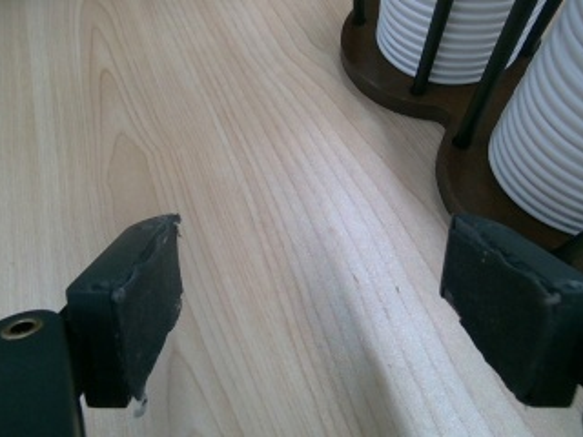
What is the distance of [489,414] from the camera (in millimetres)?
141

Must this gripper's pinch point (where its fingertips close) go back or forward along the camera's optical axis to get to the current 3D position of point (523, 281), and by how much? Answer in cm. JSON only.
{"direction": "back", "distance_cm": 4.2}

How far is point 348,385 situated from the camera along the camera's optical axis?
0.488 feet

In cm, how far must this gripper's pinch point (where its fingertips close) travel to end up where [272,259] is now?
6.6

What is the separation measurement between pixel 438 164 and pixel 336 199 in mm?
51

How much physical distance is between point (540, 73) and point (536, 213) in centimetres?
5.5

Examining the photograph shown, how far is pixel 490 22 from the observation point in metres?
0.174

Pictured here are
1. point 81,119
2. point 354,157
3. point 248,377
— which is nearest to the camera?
point 248,377

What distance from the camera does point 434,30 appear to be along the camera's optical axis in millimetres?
172

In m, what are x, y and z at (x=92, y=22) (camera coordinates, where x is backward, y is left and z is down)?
(-0.274, 0.141, -0.138)

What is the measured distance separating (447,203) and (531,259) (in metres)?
0.109

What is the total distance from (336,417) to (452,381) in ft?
0.148

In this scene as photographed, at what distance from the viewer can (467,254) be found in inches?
3.49

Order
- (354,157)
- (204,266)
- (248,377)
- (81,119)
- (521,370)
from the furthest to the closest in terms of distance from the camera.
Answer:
(81,119) → (354,157) → (204,266) → (248,377) → (521,370)

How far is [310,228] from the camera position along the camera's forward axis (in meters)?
0.182

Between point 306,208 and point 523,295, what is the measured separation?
4.83 inches

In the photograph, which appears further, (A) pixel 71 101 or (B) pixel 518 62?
(A) pixel 71 101

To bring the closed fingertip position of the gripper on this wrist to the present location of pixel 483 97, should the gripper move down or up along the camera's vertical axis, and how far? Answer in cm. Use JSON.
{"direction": "up", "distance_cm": 5.5}

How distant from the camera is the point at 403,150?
201mm

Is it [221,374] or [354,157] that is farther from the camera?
[354,157]

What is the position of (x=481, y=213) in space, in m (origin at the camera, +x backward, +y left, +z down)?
(-0.170, -0.081, -0.002)

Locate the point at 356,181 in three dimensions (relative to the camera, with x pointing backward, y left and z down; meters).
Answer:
(-0.193, -0.031, -0.018)

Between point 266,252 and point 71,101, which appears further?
point 71,101

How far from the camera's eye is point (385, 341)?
0.156 m

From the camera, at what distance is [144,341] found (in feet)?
0.249

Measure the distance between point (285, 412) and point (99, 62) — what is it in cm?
23.6

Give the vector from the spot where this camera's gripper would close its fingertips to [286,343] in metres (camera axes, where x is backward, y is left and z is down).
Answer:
(-0.045, 0.007, 0.043)
